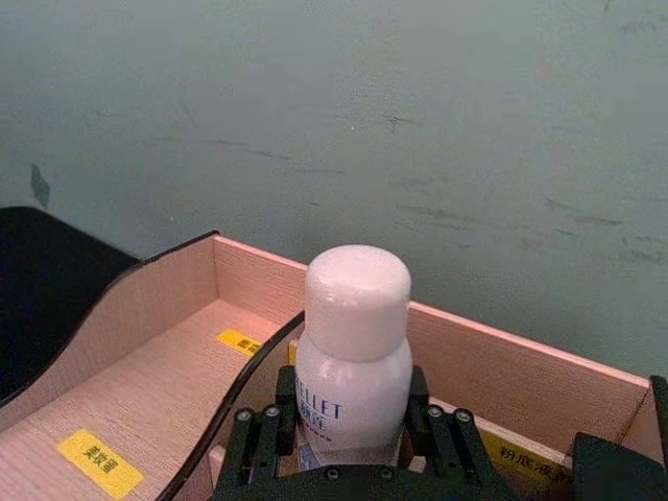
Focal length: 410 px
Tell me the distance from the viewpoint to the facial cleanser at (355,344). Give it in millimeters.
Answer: 123
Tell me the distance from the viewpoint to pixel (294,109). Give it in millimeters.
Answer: 323
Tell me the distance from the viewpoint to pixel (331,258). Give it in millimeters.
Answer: 131
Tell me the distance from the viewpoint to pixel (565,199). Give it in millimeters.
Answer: 240
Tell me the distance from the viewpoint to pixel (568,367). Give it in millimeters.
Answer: 194
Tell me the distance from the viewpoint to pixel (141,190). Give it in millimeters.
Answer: 490
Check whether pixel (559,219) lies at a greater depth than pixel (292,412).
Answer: Yes.
